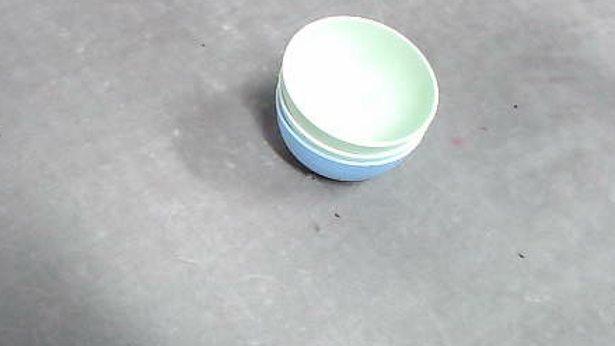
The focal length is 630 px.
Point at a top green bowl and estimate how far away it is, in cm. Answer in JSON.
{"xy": [357, 81], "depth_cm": 59.2}
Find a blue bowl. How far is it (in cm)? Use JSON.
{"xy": [320, 161], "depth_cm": 56.3}
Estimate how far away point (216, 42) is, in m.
0.677
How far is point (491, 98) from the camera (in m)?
0.680
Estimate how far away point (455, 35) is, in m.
0.731
